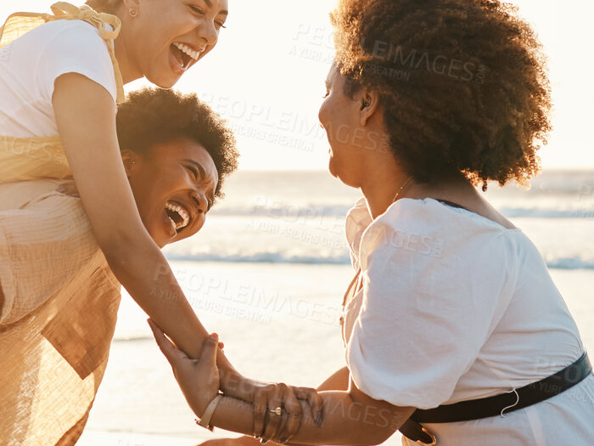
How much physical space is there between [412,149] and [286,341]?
24.0ft

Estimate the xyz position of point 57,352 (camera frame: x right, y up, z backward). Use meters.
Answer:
(-0.62, -0.34, -2.87)

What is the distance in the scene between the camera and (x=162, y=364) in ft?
28.1

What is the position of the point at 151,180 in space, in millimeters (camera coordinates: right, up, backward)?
(-372, 108, -2837)

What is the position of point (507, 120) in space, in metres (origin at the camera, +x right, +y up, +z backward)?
(0.43, 0.21, -2.22)

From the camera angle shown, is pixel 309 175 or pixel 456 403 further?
pixel 309 175

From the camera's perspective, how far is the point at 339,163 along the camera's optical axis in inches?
94.3

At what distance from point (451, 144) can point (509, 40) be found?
0.80 ft

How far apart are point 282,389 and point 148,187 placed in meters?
0.76

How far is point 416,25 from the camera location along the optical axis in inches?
87.3

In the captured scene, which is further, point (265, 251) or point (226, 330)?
point (265, 251)

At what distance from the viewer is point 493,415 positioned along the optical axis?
208 cm

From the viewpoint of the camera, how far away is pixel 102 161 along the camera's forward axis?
2451mm

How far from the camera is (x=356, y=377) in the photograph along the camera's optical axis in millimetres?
2042

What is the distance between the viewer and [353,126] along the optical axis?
232 cm

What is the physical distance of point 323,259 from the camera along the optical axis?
16909mm

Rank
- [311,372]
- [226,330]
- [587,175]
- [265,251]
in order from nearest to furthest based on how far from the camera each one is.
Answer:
[311,372] → [226,330] → [265,251] → [587,175]

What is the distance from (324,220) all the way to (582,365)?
884 inches

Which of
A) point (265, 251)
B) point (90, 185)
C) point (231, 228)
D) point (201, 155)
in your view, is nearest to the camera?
point (90, 185)

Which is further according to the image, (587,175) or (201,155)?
(587,175)

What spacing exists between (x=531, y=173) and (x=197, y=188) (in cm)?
89

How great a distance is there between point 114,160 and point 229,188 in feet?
136

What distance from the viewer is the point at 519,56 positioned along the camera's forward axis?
2.23 metres
